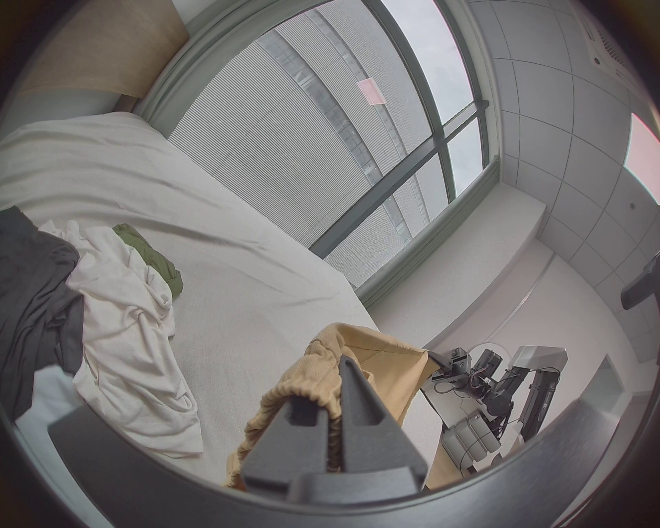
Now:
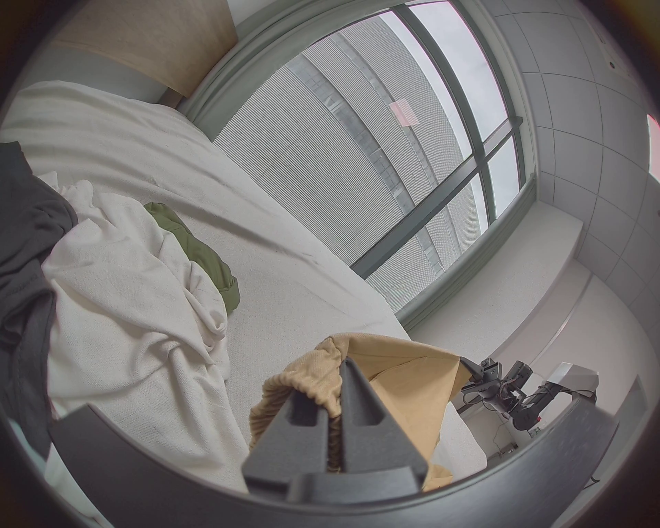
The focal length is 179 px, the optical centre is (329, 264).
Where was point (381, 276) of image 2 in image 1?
[343, 251]
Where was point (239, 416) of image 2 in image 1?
[180, 357]
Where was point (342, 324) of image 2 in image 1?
[277, 301]
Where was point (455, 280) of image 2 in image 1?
[413, 257]
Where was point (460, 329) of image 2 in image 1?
[419, 303]
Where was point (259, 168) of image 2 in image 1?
[214, 159]
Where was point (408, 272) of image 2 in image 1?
[366, 250]
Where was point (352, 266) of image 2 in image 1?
[312, 245]
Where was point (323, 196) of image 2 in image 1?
[278, 182]
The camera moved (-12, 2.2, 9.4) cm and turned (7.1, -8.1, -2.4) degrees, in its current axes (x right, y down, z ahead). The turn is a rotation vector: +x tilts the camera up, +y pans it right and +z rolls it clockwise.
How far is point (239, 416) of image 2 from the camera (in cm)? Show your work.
In image 1: (180, 357)
Lens distortion: too large to triangulate
Estimated depth ≈ 11.6 cm
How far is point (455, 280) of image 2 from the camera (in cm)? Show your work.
In image 1: (413, 257)
Lens distortion: too large to triangulate
Estimated depth ≈ 163.5 cm
